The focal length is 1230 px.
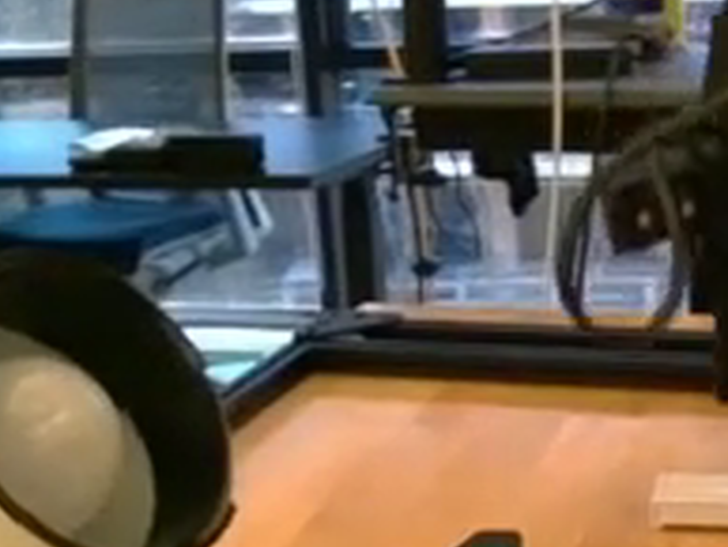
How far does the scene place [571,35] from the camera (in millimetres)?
1310

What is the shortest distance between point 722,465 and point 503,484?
12.1 cm

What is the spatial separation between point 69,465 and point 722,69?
264mm

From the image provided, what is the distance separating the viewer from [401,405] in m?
0.790

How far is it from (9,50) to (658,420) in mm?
3288

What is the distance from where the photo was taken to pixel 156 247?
2995 millimetres

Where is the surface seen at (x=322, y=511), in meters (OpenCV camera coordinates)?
(-0.020, 0.124, 0.642)

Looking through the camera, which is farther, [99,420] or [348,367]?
[348,367]

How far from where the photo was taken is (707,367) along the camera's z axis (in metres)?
0.757

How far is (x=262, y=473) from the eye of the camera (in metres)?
0.697

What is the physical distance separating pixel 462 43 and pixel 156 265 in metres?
1.796

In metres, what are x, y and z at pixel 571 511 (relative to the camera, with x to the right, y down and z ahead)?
(0.106, 0.122, 0.610)

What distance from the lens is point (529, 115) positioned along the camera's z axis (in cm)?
125.4

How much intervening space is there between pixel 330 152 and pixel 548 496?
1.711 metres

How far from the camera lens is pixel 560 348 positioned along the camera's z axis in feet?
2.694

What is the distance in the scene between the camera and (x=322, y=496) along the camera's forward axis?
65.8cm

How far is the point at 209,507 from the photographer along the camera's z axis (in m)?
0.408

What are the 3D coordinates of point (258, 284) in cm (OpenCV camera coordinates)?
(-27.5, 3.8, 348.3)

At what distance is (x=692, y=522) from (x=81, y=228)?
101.44 inches
